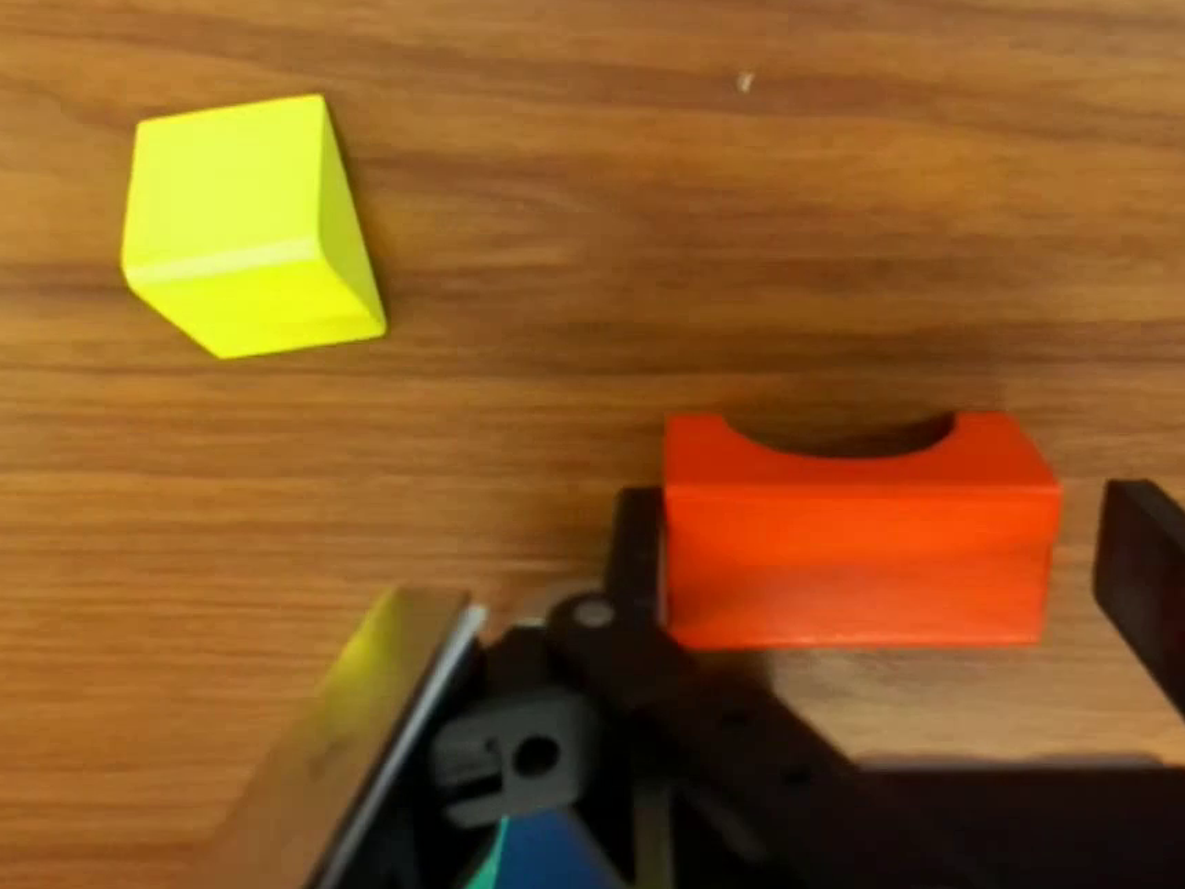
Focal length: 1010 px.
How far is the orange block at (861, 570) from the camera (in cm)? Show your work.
True size ≈ 3.0 cm
Opposite edges: (860, 457), (862, 646)
Apparent size = √((862 - 860)² + (646 - 457)²) = 189 px
Distance from the camera = focal length × true size / apparent size = 1010 × 3.0 / 189 = 16.0 cm
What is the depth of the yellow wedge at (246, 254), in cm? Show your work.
True size ≈ 3.9 cm
Opposite edges: (223, 106), (263, 355)
Apparent size = √((263 - 223)² + (355 - 106)²) = 252 px
Distance from the camera = focal length × true size / apparent size = 1010 × 3.9 / 252 = 15.6 cm
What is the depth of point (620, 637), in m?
0.114
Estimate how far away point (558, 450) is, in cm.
17.7
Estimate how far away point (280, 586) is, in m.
0.187
